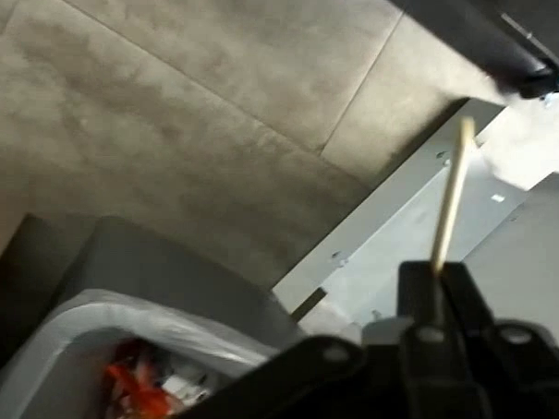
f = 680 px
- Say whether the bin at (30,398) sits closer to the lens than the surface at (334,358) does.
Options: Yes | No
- No
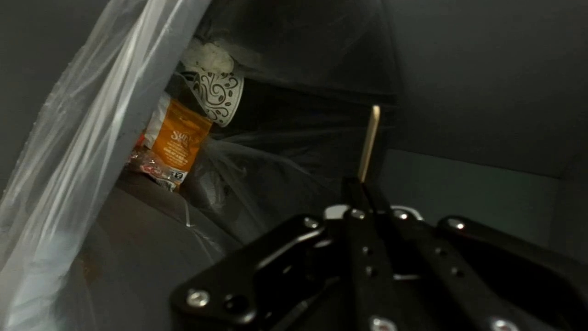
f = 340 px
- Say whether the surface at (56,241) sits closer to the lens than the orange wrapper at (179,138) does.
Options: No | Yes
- Yes
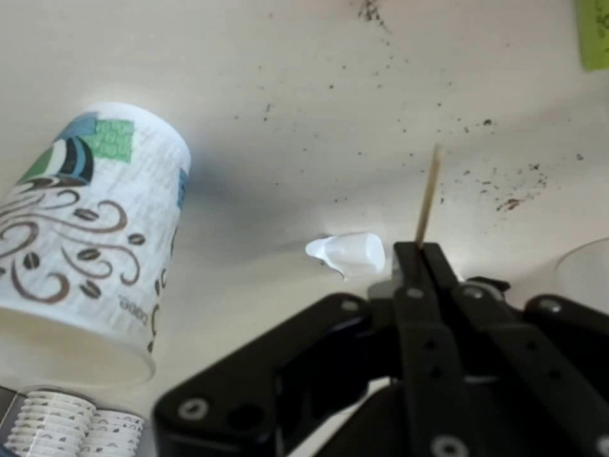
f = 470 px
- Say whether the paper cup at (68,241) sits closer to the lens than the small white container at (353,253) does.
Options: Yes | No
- Yes
